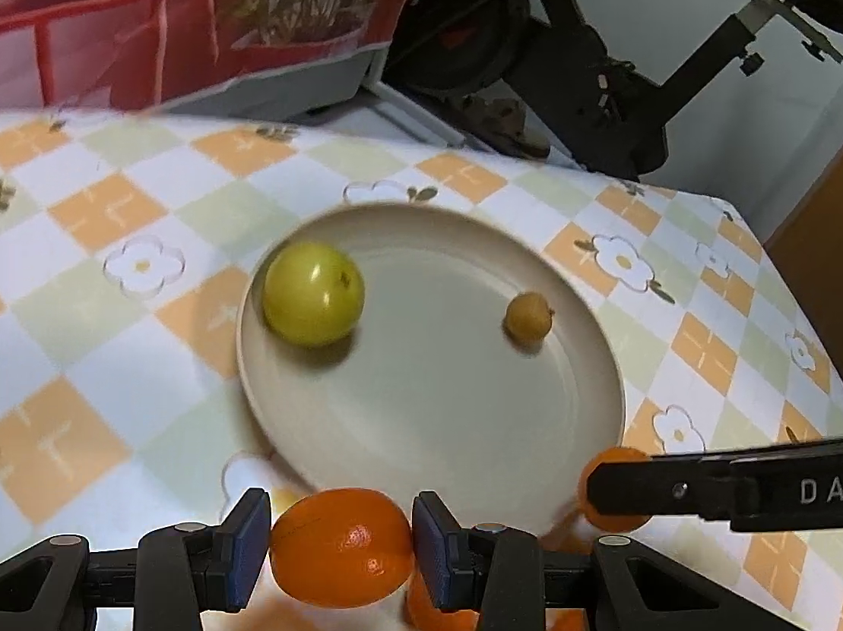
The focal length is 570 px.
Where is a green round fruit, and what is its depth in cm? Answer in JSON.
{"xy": [314, 302], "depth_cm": 24.6}
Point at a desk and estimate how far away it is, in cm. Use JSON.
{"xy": [46, 282], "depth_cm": 26.8}
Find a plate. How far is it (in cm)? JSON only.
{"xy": [502, 464], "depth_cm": 26.0}
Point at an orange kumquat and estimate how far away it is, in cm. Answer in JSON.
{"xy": [343, 556], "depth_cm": 14.2}
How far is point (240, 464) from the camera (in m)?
0.239
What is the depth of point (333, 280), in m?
0.249
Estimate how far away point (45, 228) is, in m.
0.287
